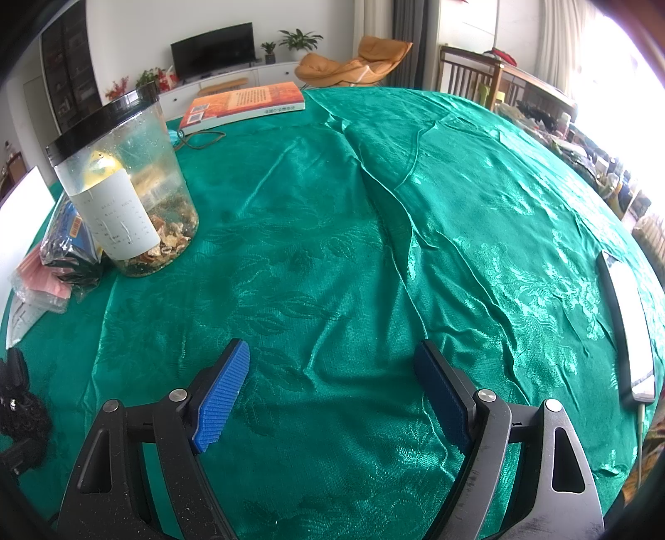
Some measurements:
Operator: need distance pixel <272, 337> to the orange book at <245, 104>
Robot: 38.2 centimetres
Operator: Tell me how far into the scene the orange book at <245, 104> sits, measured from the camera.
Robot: 33.0 centimetres
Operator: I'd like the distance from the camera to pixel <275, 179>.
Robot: 21.1 centimetres
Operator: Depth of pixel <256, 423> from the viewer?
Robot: 9.7 centimetres
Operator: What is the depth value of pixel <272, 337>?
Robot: 12.4 centimetres
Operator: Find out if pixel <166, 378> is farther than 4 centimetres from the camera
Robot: yes
